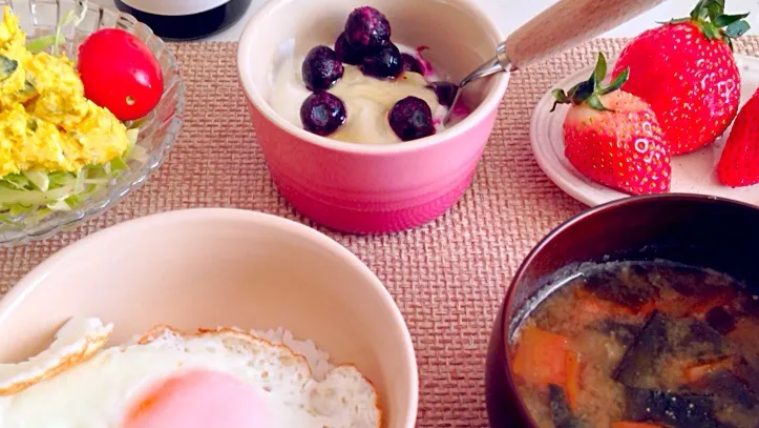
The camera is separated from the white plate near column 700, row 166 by 37.6 cm.
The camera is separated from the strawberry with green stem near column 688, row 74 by 36.3 cm.
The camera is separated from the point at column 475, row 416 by 32.3 cm.
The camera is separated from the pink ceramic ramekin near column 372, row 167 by 32.8 cm.
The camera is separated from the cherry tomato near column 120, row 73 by 36.0 cm.
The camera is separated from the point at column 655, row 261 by 31.7 cm.
